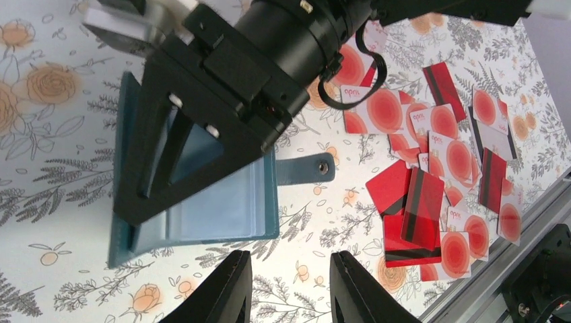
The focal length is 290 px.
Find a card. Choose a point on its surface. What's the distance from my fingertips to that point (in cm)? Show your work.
Where the fingertips would meet: pixel (292, 266), depth ≈ 9.5 cm
Card: pixel (454, 268), depth ≈ 34.4 cm
Ahead = object depth - fingertip depth = 34.4 - 9.5 = 24.9 cm
Right of the fingertips ≈ 19.8 cm
Down from the fingertips ≈ 9.4 cm
Total distance = √(ahead² + right² + down²) = √(24.9² + 19.8² + 9.4²) = 33.2 cm
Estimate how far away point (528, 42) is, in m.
0.532
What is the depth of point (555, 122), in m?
0.525
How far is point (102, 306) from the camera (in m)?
0.191
